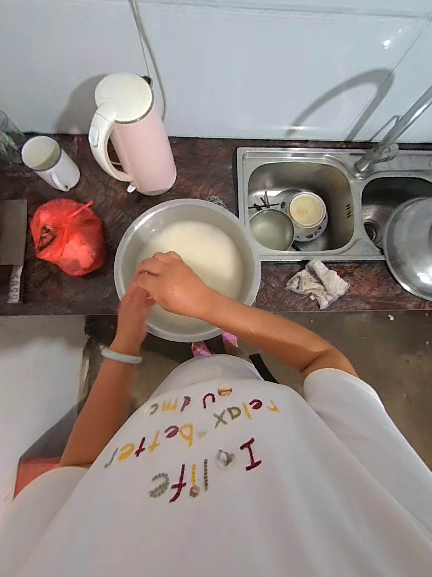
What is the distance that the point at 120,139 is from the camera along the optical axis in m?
0.46

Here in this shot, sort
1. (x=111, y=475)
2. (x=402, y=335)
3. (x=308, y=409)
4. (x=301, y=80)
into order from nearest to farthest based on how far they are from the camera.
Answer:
(x=111, y=475) < (x=308, y=409) < (x=301, y=80) < (x=402, y=335)

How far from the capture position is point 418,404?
4.230ft

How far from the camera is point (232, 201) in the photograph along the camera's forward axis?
2.178 ft

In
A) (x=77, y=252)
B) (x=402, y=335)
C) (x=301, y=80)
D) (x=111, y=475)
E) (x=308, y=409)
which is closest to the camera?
(x=111, y=475)

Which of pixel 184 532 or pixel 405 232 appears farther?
pixel 405 232

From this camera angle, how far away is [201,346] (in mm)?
1328

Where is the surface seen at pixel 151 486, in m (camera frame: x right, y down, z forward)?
(-0.060, 0.186, 0.195)

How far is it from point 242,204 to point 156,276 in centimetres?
46.3

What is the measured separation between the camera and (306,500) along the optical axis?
16.9 cm

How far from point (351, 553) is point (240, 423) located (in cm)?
12.0

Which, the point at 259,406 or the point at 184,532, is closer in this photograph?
the point at 184,532

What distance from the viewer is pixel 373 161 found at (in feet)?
2.19

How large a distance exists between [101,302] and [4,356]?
0.51 meters

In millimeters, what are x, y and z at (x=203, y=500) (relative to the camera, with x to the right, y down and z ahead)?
(-11, 189, 185)

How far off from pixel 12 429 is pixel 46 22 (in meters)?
1.28

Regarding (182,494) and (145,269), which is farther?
(145,269)

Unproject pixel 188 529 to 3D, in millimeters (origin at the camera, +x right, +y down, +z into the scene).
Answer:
(-23, 196, 169)

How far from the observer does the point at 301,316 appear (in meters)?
1.47

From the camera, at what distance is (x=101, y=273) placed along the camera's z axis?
613mm

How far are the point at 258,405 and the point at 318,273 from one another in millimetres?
481

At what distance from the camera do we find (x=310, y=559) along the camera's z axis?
14.1cm

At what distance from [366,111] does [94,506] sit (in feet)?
3.34
